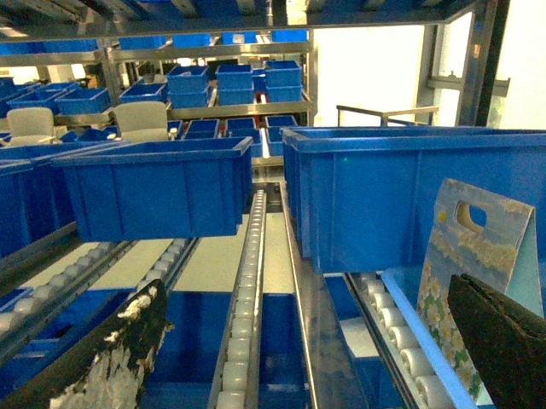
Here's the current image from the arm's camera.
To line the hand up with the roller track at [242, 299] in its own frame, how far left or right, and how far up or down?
6 cm to the left, then 26 cm down.
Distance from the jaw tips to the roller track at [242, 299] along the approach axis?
25 cm.
